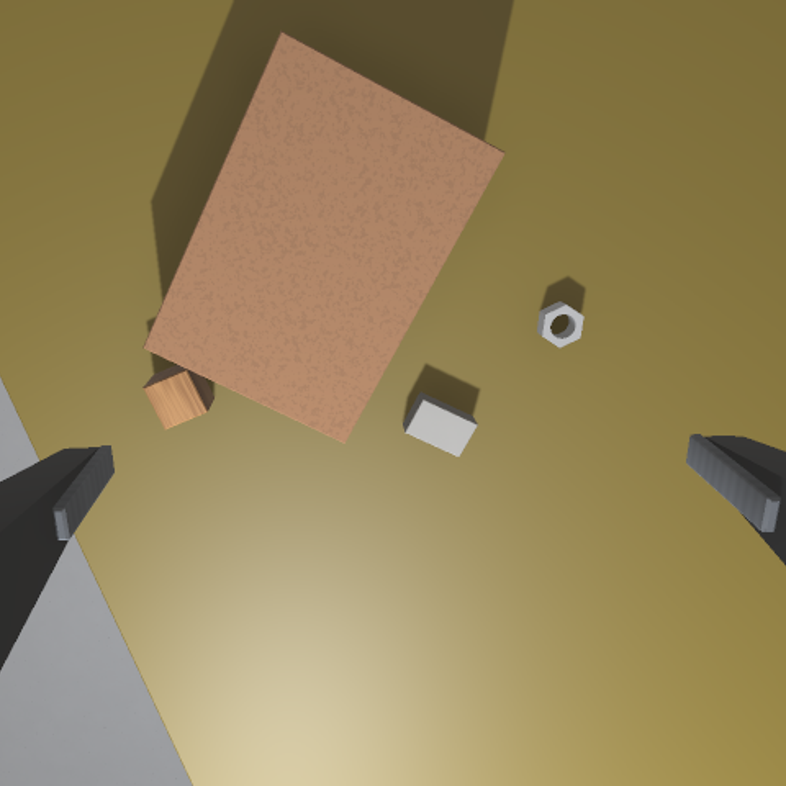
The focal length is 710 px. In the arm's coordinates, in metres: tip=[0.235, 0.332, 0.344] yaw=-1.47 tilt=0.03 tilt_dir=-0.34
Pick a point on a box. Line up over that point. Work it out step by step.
Box: pixel (320, 239)
Going straight down, the gripper lands at: (347, 256)
Gap right in the image: about -0.015 m
Gap up in the image: about 0.011 m
Image right, in the arm's axes = (cos(yaw), sin(yaw)) = (cos(-1.47), sin(-1.47)) = (0.101, -0.995)
Image up, in the arm's axes = (-sin(yaw), cos(yaw)) = (0.995, 0.101)
Move = gap right * image right + gap up * image up = -0.015 * (0.101, -0.995) + 0.011 * (0.995, 0.101) = (0.009, 0.016) m
Target = tip + move = (0.235, 0.332) + (0.009, 0.016) = (0.244, 0.348) m
Length of the move = sqrt(0.009^2 + 0.016^2) = 0.018 m
Lined up before moving (within 0.02 m)? 0.018 < 0.02, so yes
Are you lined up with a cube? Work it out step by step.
Cube: pixel (179, 395)
Going straight down, the gripper lands at: (347, 256)
Gap right in the image: about -0.113 m
Gap up in the image: about -0.092 m
Image right, in the arm's axes = (cos(yaw), sin(yaw)) = (cos(-1.47), sin(-1.47)) = (0.101, -0.995)
Image up, in the arm's axes = (-sin(yaw), cos(yaw)) = (0.995, 0.101)
Move = gap right * image right + gap up * image up = -0.113 * (0.101, -0.995) + (-0.092) * (0.995, 0.101) = (-0.103, 0.103) m
Target = tip + move = (0.235, 0.332) + (-0.103, 0.103) = (0.132, 0.435) m
Length of the move = sqrt((-0.103)^2 + 0.103^2) = 0.146 m
Lined up (within 0.02 m)? 0.146 >= 0.02, so no
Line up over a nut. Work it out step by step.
Nut: pixel (569, 333)
Going straight down, the gripper lands at: (347, 256)
Gap right in the image: about 0.151 m
Gap up in the image: about -0.063 m
Image right, in the arm's axes = (cos(yaw), sin(yaw)) = (cos(-1.47), sin(-1.47)) = (0.101, -0.995)
Image up, in the arm's axes = (-sin(yaw), cos(yaw)) = (0.995, 0.101)
Move = gap right * image right + gap up * image up = 0.151 * (0.101, -0.995) + (-0.063) * (0.995, 0.101) = (-0.047, -0.157) m
Target = tip + move = (0.235, 0.332) + (-0.047, -0.157) = (0.188, 0.175) m
Length of the move = sqrt((-0.047)^2 + (-0.157)^2) = 0.164 m
Lined up before moving (within 0.02 m)? 0.164 >= 0.02, so no
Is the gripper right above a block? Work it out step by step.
Block: pixel (439, 424)
Going straight down, the gripper lands at: (347, 256)
Gap right in the image: about 0.064 m
Gap up in the image: about -0.123 m
Image right, in the arm's axes = (cos(yaw), sin(yaw)) = (cos(-1.47), sin(-1.47)) = (0.101, -0.995)
Image up, in the arm's axes = (-sin(yaw), cos(yaw)) = (0.995, 0.101)
Move = gap right * image right + gap up * image up = 0.064 * (0.101, -0.995) + (-0.123) * (0.995, 0.101) = (-0.116, -0.076) m
Target = tip + move = (0.235, 0.332) + (-0.116, -0.076) = (0.119, 0.256) m
Length of the move = sqrt((-0.116)^2 + (-0.076)^2) = 0.139 m
Lined up (within 0.02 m)? 0.139 >= 0.02, so no
